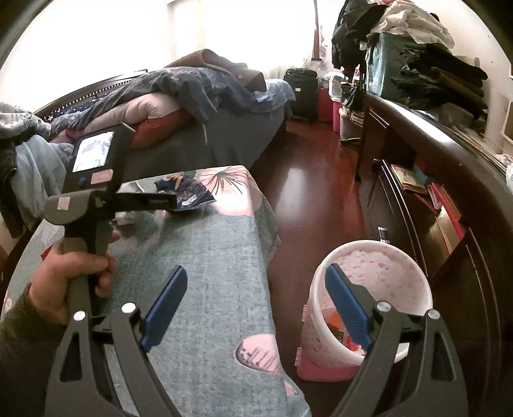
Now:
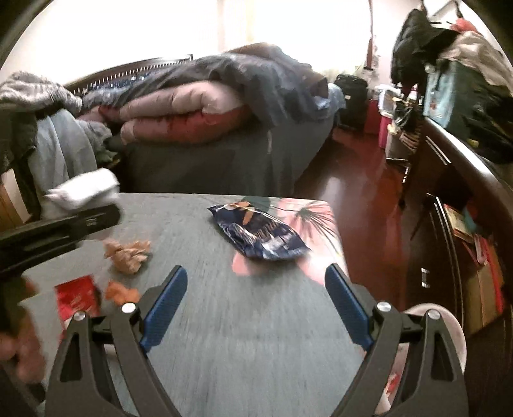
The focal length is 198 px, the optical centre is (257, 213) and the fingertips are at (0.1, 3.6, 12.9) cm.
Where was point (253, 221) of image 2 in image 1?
[180, 186]
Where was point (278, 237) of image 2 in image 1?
[195, 193]
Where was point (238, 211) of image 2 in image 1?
[172, 180]
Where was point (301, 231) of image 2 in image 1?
[215, 186]
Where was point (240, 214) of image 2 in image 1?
[173, 182]
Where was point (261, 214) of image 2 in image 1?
[185, 179]
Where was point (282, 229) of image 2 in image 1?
[198, 187]
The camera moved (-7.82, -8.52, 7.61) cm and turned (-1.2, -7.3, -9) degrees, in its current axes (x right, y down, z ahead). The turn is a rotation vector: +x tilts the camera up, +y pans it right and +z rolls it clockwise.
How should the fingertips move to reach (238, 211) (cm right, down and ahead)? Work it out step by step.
Match in image 1: (172, 180)
Lens distortion: too large to triangulate
Depth by eye ≈ 26.4 cm
Right of the camera = (x - centre x) * depth / focal length = (238 - 257) * 26.4 / 198 = -2.5 cm
Down from the camera = (y - centre y) * depth / focal length = (211 - 213) * 26.4 / 198 = -0.3 cm
Offset = (right, down, depth) - fingertips = (-2.5, -0.3, 26.4) - (0.1, 3.6, 12.9) = (-2.6, -3.9, 13.5) cm
Would the fingertips close on that exact spot? no
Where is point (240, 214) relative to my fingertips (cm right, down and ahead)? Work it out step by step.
Match in image 1: (173, 182)
Lens distortion: too large to triangulate
Depth by eye ≈ 26.0 cm
Right of the camera = (x - centre x) * depth / focal length = (240 - 257) * 26.0 / 198 = -2.2 cm
Down from the camera = (y - centre y) * depth / focal length = (214 - 213) * 26.0 / 198 = 0.1 cm
Offset = (right, down, depth) - fingertips = (-2.2, 0.1, 26.0) - (0.1, 3.6, 12.9) = (-2.3, -3.5, 13.1) cm
Would the fingertips close on that exact spot? no
